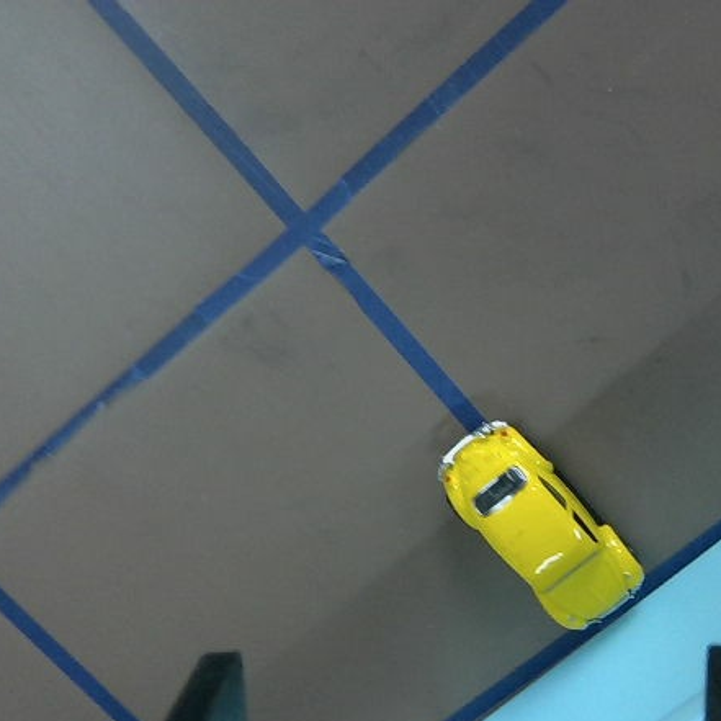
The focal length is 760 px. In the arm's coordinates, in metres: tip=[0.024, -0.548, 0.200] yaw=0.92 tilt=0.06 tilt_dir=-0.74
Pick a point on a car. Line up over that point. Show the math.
Car: pixel (502, 486)
Spot straight below the gripper: (441, 442)
Gap right in the picture ≈ 0.025 m
Gap up in the picture ≈ -0.013 m
Picture right, in the arm's axes = (cos(yaw), sin(yaw)) = (cos(0.92), sin(0.92)) = (0.606, 0.796)
Picture up, in the arm's axes = (-sin(yaw), cos(yaw)) = (-0.796, 0.606)
Move = gap right * picture right + gap up * picture up = 0.025 * (0.606, 0.796) + (-0.013) * (-0.796, 0.606) = (0.025, 0.012) m
New position = tip + move = (0.024, -0.548) + (0.025, 0.012) = (0.049, -0.536) m
Distance to move = sqrt(0.025^2 + 0.012^2) = 0.028 m
Lined up before moving (within 0.02 m)? 0.028 >= 0.02, so no
